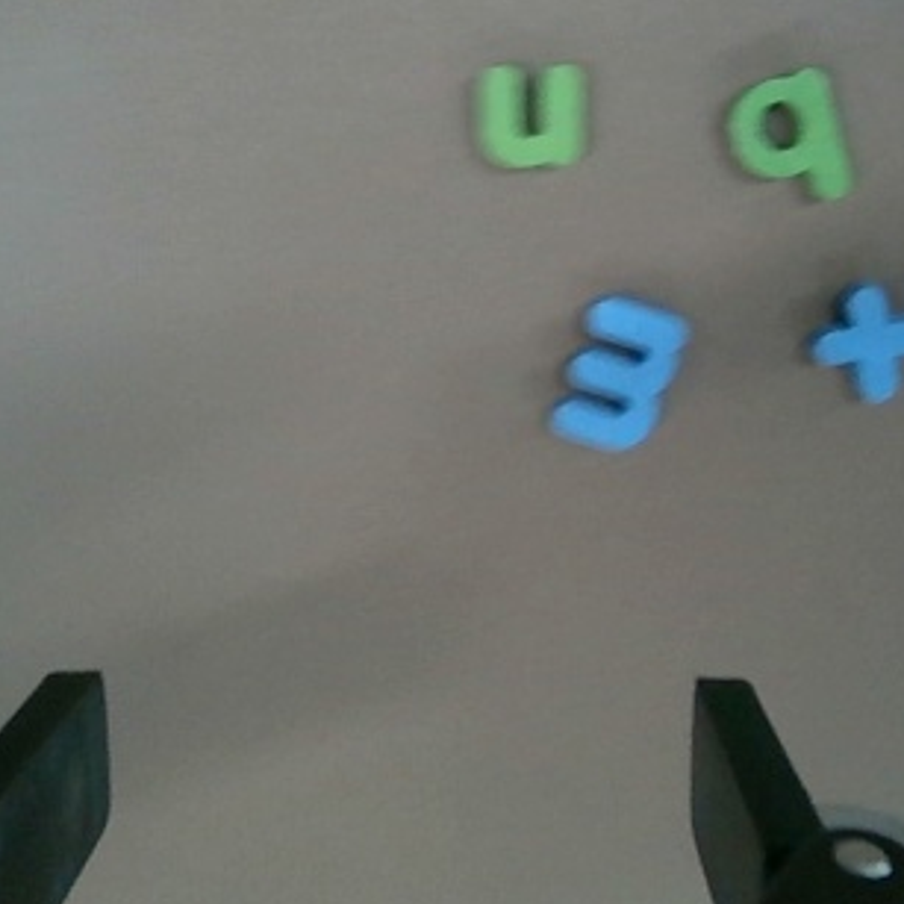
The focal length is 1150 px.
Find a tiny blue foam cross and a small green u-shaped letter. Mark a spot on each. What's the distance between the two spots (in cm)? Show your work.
Tiny blue foam cross: at (876, 337), depth ~ 28.3 cm
Small green u-shaped letter: at (528, 125), depth ~ 27.8 cm
Difference in the image plane ~ 10.1 cm
Depth difference = 28.3 - 27.8 = 0.5 cm
Straight-line distance = sqrt(difference in the image plane**2 + depth difference**2) = sqrt(10.1**2 + 0.5**2) = 10.1 cm
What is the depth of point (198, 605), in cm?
30.5
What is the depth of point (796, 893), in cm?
10.3
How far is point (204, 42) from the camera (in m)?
0.273
